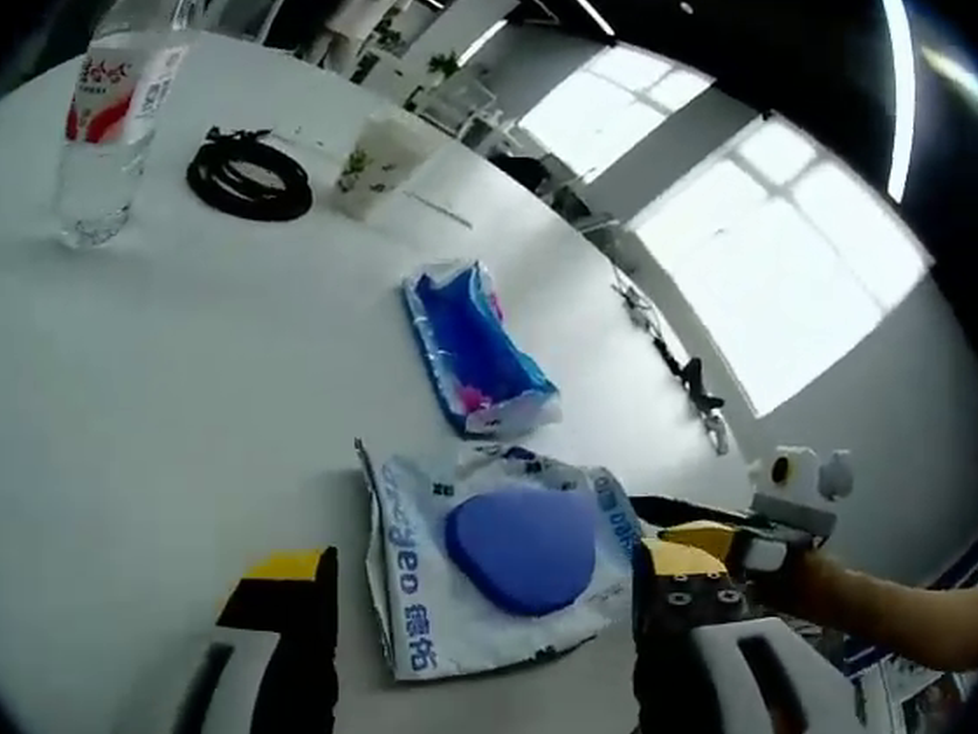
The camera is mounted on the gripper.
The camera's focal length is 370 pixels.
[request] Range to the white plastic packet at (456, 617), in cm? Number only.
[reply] 14.5
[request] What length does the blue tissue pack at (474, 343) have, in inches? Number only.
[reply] 5.7
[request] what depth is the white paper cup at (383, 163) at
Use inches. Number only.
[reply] 9.9
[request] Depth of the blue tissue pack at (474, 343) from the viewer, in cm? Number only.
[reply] 26.6
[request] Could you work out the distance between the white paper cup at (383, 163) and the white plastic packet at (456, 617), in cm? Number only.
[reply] 31.4
